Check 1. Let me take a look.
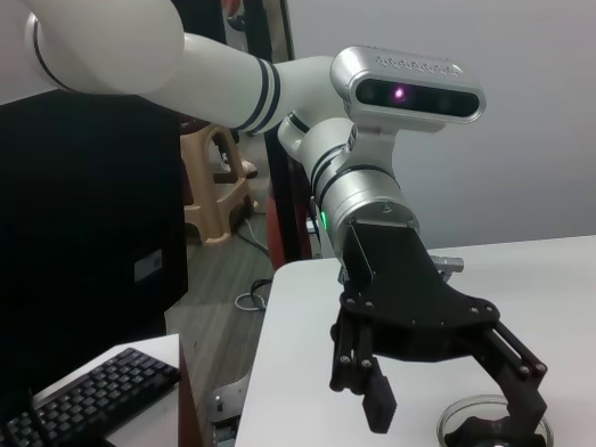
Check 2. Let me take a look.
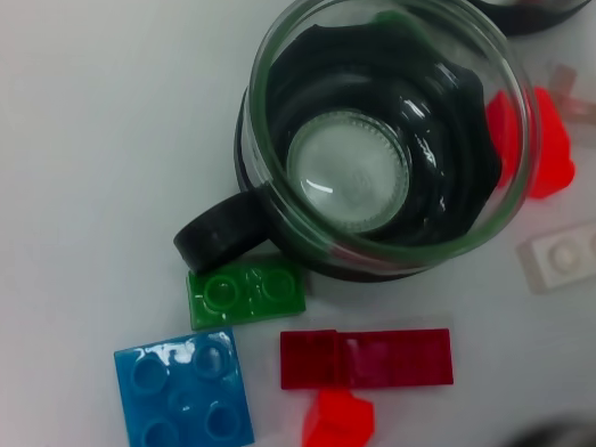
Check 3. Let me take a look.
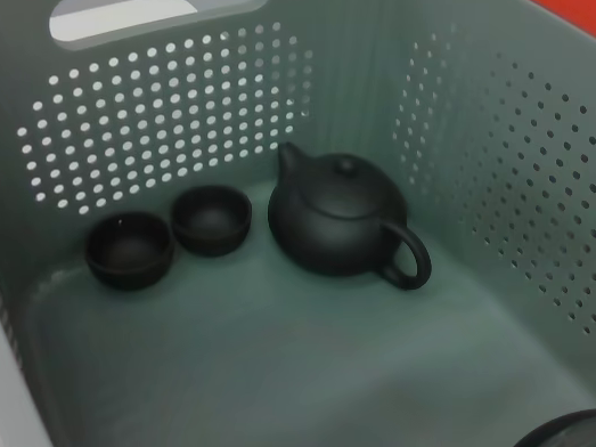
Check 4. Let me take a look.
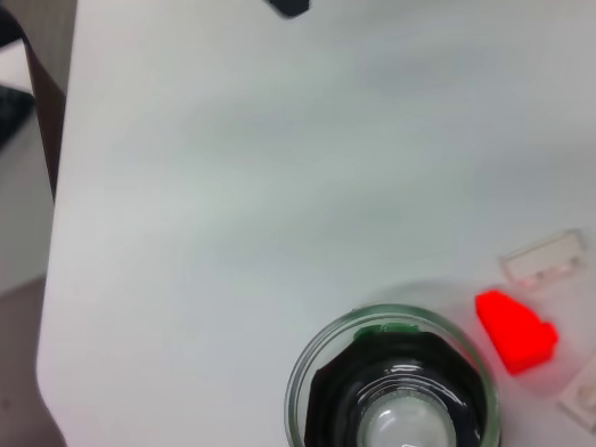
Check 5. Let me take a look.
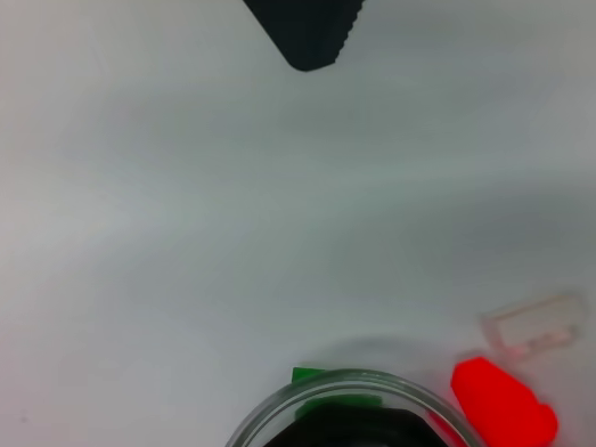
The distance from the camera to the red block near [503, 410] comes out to 0.220 metres.
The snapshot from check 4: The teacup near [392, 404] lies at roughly 0.292 metres from the camera.
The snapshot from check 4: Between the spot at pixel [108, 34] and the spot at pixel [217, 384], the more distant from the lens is the spot at pixel [108, 34].
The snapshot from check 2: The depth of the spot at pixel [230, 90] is 0.214 metres.
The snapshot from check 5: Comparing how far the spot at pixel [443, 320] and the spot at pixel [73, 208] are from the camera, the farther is the spot at pixel [73, 208].
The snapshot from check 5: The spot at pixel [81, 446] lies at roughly 0.236 metres from the camera.
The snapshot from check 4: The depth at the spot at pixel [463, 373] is 0.270 metres.
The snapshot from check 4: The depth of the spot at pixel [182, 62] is 0.452 metres.
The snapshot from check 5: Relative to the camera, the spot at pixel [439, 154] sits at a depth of 0.299 metres.
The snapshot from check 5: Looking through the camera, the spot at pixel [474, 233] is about 0.273 metres away.
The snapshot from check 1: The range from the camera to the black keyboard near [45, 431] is 0.856 metres.
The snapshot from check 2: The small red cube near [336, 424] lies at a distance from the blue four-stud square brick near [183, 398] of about 0.041 metres.
